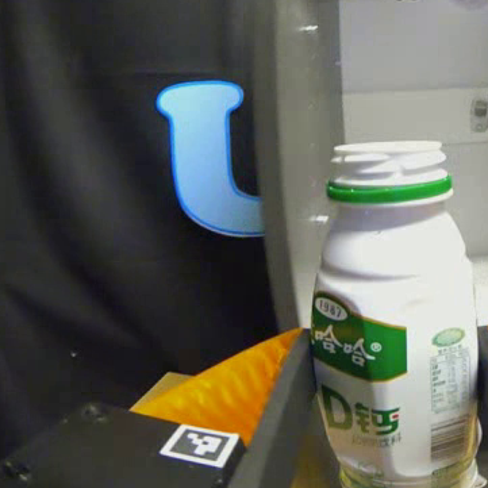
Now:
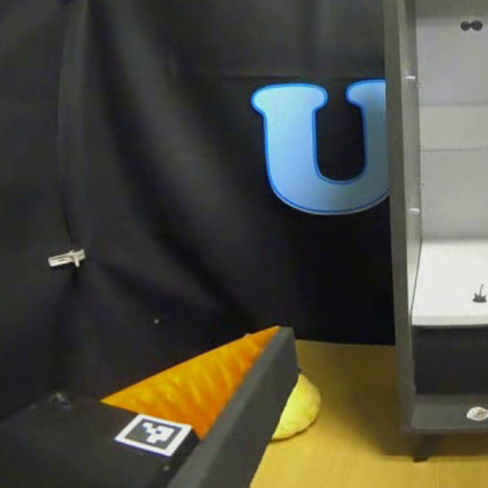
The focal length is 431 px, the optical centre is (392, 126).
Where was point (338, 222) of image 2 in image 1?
[253, 245]
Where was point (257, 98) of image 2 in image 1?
[163, 98]
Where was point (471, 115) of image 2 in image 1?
[409, 102]
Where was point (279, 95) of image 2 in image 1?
[188, 95]
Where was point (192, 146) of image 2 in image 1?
[93, 156]
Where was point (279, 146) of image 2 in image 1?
[187, 155]
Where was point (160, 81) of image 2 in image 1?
[62, 81]
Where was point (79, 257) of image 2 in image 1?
out of view
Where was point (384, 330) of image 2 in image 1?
hidden
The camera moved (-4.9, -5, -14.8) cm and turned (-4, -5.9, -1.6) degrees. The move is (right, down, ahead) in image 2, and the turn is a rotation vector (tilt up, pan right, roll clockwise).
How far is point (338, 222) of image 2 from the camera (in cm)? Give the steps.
Match in image 1: (253, 245)
Lens distortion: too large to triangulate
Estimated depth ≈ 87.2 cm
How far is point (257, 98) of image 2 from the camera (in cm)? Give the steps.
Match in image 1: (163, 98)
Lens distortion: too large to triangulate
Estimated depth ≈ 86.4 cm
